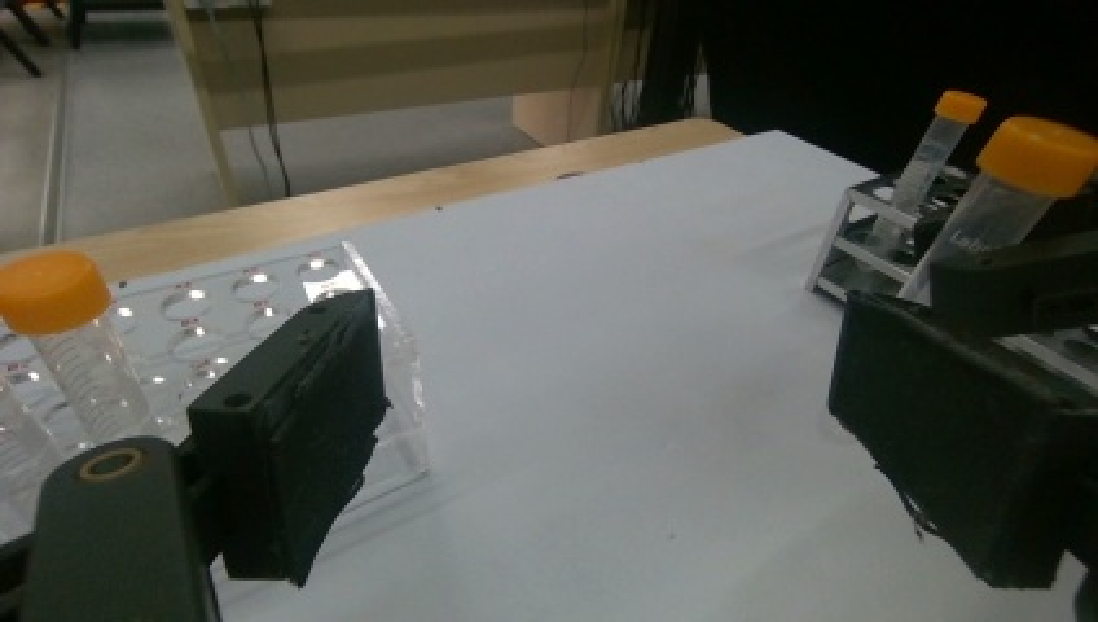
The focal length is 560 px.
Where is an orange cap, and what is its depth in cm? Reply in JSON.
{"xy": [55, 294], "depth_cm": 13.1}
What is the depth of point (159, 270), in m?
0.36
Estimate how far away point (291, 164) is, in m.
1.95
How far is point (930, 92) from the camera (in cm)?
94.9
